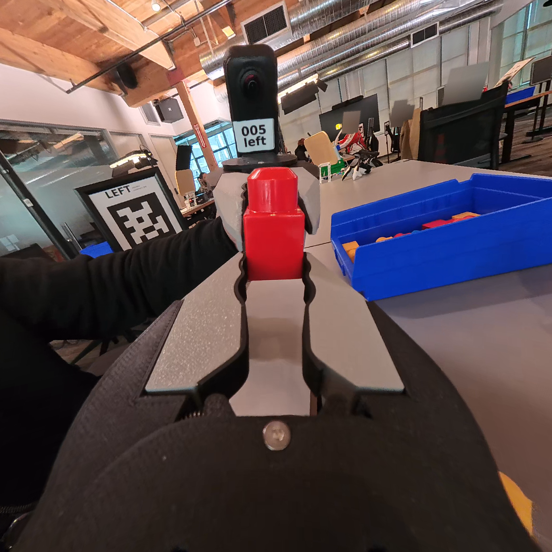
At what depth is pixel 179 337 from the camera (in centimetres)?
7.8

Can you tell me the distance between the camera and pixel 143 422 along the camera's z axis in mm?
55

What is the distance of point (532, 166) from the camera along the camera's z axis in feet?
9.542

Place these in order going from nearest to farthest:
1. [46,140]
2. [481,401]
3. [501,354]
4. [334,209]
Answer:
[481,401]
[501,354]
[334,209]
[46,140]

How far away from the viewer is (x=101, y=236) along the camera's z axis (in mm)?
3548

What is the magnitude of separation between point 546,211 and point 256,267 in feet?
1.238

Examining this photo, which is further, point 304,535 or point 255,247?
point 255,247

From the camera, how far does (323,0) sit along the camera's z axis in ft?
10.370

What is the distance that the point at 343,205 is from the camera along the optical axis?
95.5 centimetres

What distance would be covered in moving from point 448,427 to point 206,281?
0.308 ft

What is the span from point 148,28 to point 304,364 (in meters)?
5.501

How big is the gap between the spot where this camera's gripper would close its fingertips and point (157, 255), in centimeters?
27.1

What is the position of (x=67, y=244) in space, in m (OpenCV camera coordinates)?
(-1.029, -0.154, 1.143)

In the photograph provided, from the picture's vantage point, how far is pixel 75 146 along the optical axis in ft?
12.604

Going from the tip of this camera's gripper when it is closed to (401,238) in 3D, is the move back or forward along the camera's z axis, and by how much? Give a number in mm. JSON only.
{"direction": "forward", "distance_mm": 150}

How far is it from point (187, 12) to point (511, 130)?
4879 millimetres

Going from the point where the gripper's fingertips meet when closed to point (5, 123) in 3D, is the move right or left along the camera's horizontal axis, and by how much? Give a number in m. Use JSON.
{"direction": "left", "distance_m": 3.375}

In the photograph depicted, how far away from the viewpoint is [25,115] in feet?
9.855

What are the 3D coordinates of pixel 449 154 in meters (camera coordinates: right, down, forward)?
(1.198, -0.841, 1.599)

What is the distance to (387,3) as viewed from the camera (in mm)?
4409

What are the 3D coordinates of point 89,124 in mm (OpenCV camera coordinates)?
(-3033, -2467, 3767)

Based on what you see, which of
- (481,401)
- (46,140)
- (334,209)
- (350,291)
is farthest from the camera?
(46,140)

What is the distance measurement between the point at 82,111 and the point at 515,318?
5523 mm

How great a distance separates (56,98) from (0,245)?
2265 millimetres

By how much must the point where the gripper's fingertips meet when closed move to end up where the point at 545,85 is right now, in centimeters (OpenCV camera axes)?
(433.3, -305.1, 357.4)

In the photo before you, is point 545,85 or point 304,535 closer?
point 304,535

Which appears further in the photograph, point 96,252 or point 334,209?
point 96,252
